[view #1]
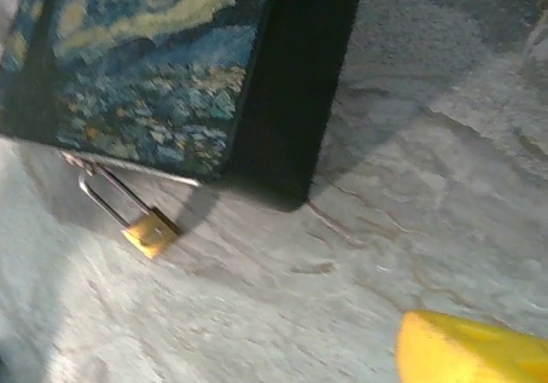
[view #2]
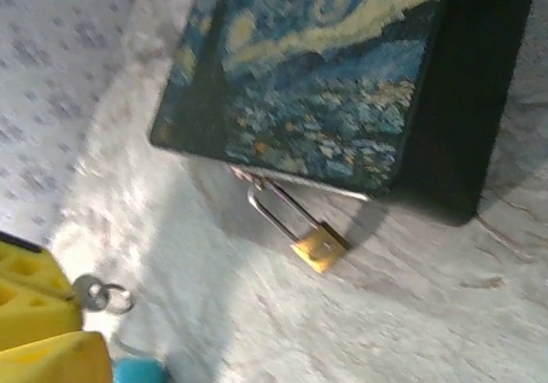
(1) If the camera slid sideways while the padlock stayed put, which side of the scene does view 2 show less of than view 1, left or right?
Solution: Right.
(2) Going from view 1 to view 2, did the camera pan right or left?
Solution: Left.
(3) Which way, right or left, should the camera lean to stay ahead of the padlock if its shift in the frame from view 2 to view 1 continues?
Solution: Left.
